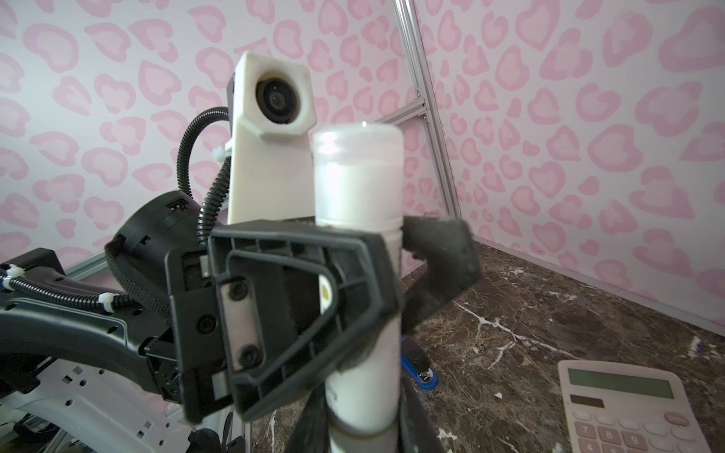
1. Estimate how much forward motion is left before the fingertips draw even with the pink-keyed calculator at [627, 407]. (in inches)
Estimated 4.7 inches.
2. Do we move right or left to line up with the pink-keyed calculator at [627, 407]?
For the pink-keyed calculator at [627, 407], it's right.
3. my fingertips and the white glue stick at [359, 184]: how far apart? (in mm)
69 millimetres from the fingertips.
